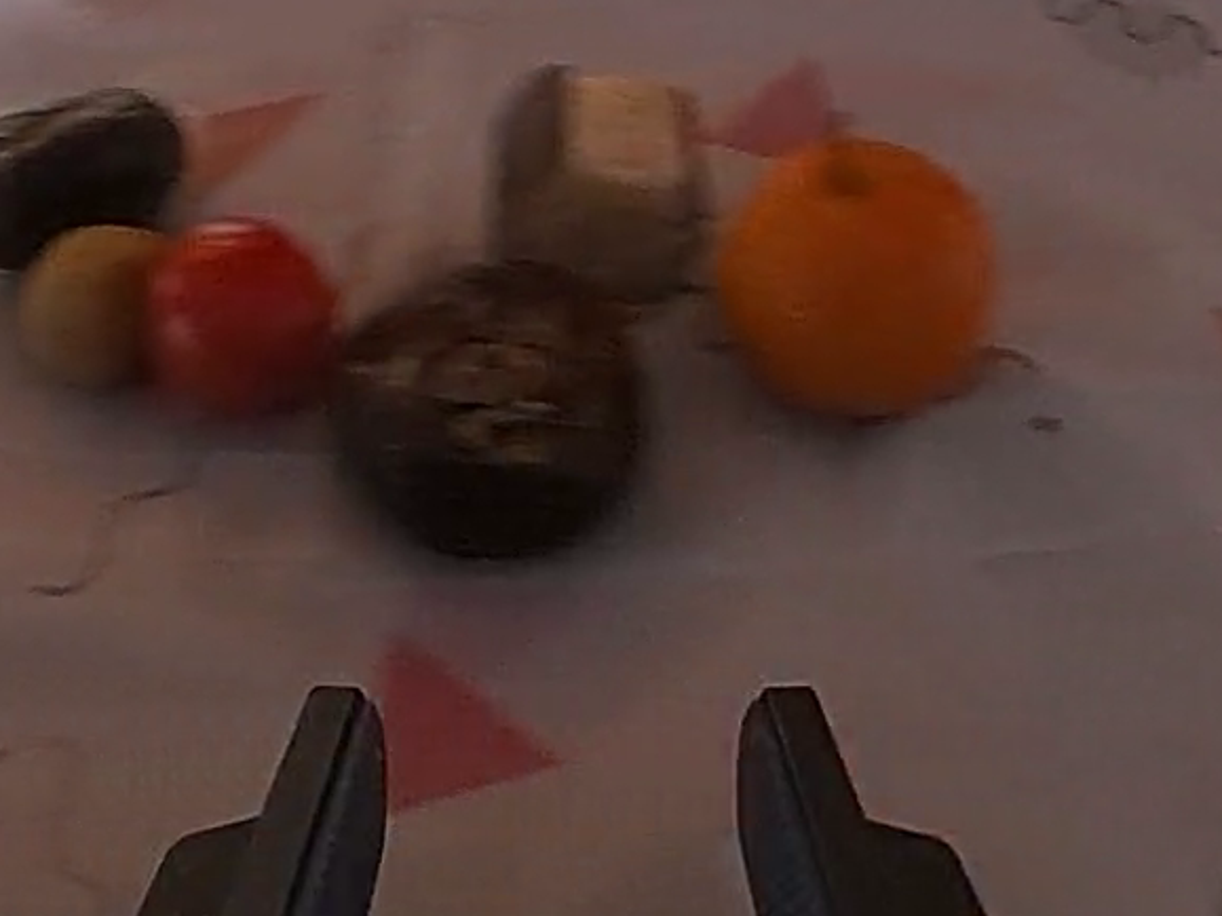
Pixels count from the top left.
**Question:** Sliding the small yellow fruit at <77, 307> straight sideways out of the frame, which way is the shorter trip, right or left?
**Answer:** left

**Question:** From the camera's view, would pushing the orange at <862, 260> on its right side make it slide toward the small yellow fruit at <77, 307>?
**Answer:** yes

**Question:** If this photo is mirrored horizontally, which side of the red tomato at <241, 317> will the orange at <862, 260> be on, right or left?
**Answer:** left

